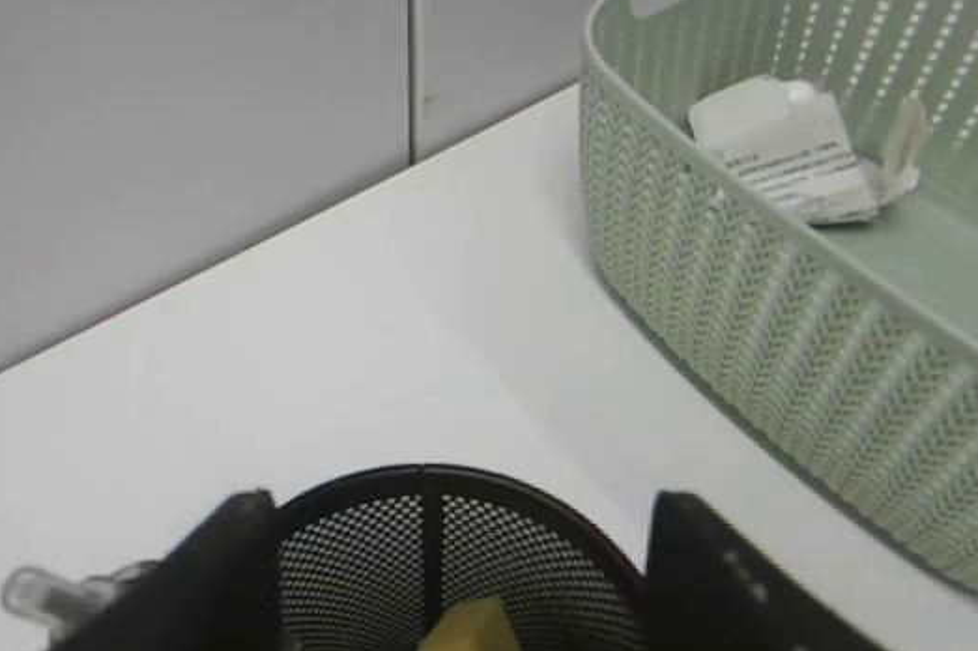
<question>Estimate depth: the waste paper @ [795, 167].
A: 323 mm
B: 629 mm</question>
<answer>A</answer>
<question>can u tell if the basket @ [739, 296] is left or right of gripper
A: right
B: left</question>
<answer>A</answer>
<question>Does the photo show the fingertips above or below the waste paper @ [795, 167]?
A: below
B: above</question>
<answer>A</answer>
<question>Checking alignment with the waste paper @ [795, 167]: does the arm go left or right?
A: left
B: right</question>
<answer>B</answer>
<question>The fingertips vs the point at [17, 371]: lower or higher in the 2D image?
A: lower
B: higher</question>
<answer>A</answer>
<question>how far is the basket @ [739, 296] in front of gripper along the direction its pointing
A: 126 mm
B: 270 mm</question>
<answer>A</answer>
